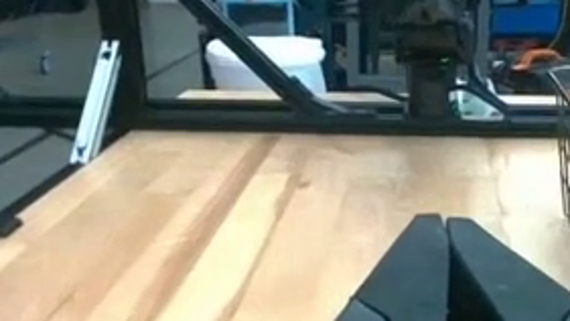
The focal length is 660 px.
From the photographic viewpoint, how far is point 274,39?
8.506 ft

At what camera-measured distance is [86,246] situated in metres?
0.541

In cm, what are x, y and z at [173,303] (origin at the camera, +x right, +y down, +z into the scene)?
(-7.1, 9.4, 45.5)

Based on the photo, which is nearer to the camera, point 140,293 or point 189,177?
point 140,293

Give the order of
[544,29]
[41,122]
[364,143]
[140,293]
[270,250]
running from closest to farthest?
[140,293]
[270,250]
[364,143]
[41,122]
[544,29]

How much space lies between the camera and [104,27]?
781 mm

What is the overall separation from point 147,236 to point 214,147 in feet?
0.699

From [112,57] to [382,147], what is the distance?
0.323 metres

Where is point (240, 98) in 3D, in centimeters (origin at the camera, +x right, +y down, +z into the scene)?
(-5.3, -8.0, 86.0)

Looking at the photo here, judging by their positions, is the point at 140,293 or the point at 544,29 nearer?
the point at 140,293

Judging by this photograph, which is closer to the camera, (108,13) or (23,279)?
(23,279)

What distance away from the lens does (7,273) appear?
512 millimetres

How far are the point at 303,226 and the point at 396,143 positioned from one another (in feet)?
0.741

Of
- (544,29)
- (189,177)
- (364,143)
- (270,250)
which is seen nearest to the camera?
(270,250)

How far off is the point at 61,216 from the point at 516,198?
40.1 cm

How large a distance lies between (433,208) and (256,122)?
11.49 inches

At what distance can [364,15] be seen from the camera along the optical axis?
60.6cm

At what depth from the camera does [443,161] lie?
67.0cm

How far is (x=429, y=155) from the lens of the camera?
691 millimetres

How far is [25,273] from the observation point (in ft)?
1.673

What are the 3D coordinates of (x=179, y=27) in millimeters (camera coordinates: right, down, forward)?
(-714, -934, 4713)

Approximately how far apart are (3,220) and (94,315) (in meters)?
0.185

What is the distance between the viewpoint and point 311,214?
57.4cm
